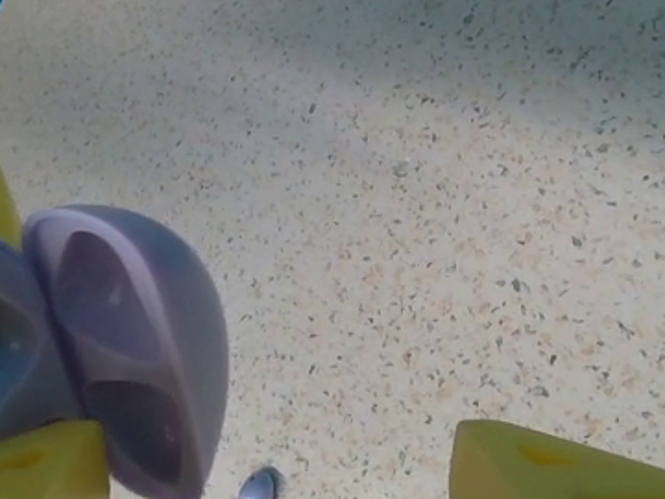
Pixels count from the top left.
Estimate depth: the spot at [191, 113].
40.7 centimeters, roughly.
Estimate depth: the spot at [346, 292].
31.8 centimeters, roughly.
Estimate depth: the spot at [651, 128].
26.0 centimeters, roughly.
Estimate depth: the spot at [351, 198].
32.8 centimeters, roughly.
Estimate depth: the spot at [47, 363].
8.6 centimeters, roughly.
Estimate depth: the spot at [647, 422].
24.3 centimeters, roughly.
